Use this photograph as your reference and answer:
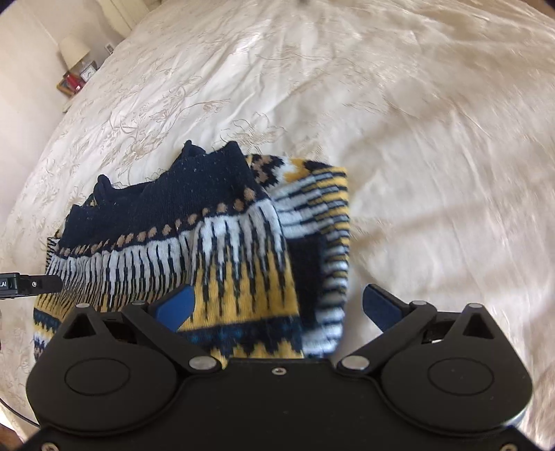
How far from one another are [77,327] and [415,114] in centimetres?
26.3

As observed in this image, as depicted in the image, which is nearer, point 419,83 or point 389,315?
point 389,315

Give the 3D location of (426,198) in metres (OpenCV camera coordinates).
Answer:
(0.105, -0.021, 0.166)

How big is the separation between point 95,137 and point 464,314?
59.6 cm

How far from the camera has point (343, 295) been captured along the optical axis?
0.15m

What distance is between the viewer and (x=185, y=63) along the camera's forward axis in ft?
1.42

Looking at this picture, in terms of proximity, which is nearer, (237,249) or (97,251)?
(237,249)

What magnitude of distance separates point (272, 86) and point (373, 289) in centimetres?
26.4

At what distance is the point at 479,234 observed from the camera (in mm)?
140

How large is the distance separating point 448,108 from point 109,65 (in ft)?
3.72

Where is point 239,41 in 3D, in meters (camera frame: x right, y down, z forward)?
(-0.075, -0.334, 0.373)

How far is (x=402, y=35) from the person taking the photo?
0.26 metres

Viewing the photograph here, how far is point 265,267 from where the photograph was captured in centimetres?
16.8

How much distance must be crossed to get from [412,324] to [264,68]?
34.9cm

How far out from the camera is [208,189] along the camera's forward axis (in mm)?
224

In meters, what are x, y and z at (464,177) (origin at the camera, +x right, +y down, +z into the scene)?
(0.138, -0.038, 0.157)

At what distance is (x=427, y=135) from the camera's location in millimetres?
178

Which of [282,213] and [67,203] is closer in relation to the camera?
[282,213]

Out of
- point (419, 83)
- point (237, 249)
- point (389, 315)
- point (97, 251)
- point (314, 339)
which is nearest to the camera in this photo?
point (389, 315)

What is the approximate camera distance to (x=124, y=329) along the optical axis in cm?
7.5

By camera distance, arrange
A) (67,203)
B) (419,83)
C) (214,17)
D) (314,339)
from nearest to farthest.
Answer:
(314,339) → (419,83) → (67,203) → (214,17)

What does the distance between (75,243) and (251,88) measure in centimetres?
30.6

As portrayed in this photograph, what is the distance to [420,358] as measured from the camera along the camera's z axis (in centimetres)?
5.3
